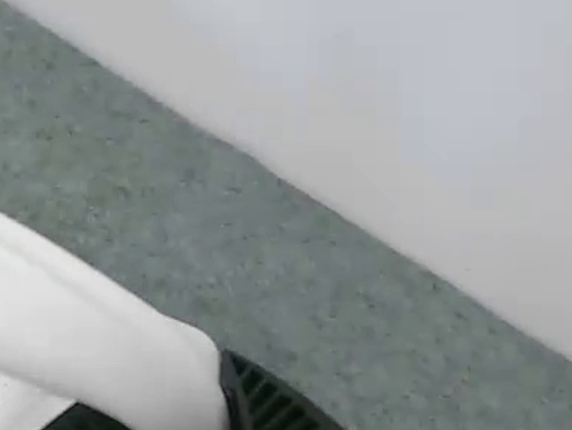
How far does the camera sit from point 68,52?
19.4 in
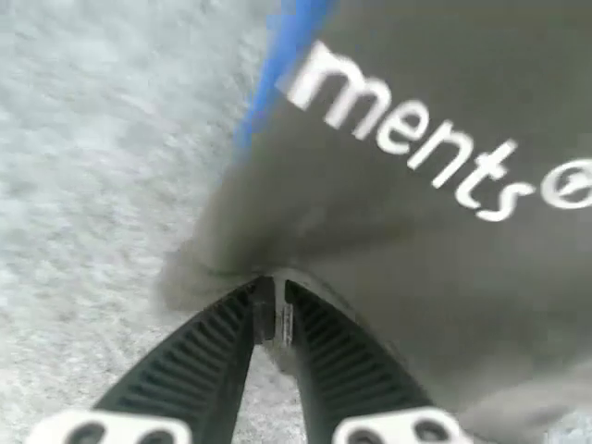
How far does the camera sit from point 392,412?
3.2 in
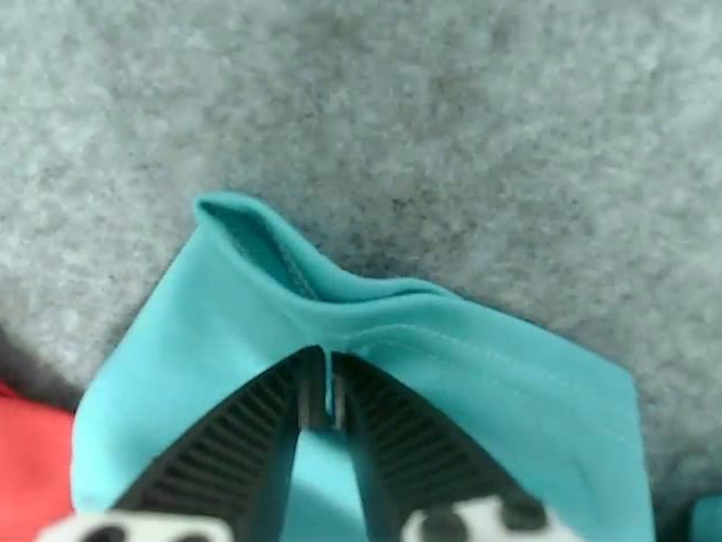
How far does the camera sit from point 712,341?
4.7 in
